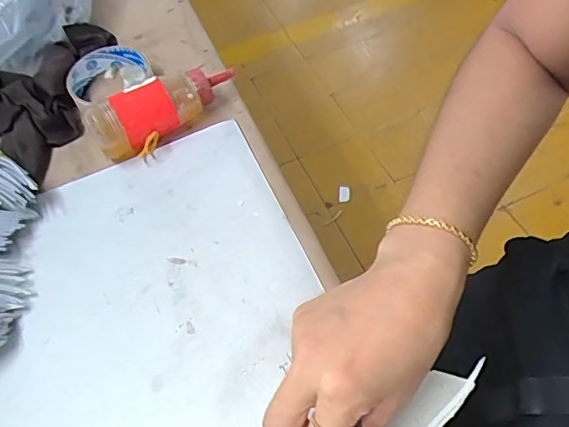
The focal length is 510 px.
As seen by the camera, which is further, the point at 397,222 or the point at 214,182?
the point at 214,182

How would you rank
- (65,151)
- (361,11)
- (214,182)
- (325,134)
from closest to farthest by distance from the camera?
(214,182), (65,151), (325,134), (361,11)

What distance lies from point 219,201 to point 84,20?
0.986 ft

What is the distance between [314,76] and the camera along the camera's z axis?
1660mm

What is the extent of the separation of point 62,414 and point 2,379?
0.055 meters

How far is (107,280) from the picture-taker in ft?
1.304

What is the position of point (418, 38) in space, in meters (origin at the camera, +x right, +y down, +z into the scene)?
(0.464, -0.603, 1.767)

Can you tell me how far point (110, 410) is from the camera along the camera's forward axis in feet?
1.102

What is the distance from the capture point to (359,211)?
1334mm

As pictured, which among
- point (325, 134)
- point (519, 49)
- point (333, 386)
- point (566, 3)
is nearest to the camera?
point (333, 386)

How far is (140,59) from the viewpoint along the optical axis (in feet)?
1.710

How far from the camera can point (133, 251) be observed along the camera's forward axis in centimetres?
41.1

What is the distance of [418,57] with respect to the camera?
1.710 metres

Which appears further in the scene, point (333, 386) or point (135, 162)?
point (135, 162)

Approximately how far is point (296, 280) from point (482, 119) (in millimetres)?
169

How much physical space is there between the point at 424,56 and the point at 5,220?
1.549 m

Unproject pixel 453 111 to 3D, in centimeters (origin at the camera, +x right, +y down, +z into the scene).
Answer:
(11.2, -6.8, 34.1)

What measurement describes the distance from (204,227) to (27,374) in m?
0.163

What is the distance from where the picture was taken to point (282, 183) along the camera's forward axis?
442 millimetres

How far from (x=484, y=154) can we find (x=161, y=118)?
0.275 meters

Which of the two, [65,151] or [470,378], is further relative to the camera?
[65,151]

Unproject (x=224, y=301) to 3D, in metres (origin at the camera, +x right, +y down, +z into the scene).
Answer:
(-0.044, 0.065, 0.375)

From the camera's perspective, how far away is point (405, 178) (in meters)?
1.397
